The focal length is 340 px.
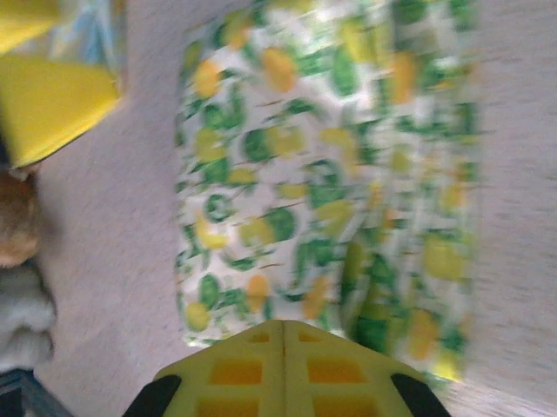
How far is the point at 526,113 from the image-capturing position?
0.144 meters

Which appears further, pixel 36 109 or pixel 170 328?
pixel 170 328

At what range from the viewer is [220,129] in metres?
0.210

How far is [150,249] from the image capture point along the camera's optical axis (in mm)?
328

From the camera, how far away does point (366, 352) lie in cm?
7.2

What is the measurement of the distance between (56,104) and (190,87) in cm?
7.8

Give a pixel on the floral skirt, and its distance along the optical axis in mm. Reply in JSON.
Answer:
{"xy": [332, 174], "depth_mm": 181}

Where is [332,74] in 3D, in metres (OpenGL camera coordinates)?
(0.025, 0.067, -0.164)

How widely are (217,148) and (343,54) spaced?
0.096m

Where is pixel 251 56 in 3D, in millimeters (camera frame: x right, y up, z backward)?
(-15, 84, -184)

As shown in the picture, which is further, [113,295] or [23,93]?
[113,295]

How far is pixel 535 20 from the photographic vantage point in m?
0.141

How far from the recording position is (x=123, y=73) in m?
0.332

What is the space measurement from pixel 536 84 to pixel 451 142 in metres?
0.039

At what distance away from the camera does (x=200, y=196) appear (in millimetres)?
220

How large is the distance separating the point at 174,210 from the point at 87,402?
33.3cm

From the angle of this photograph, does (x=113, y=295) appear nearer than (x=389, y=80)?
No

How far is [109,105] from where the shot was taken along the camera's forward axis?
6.99 inches
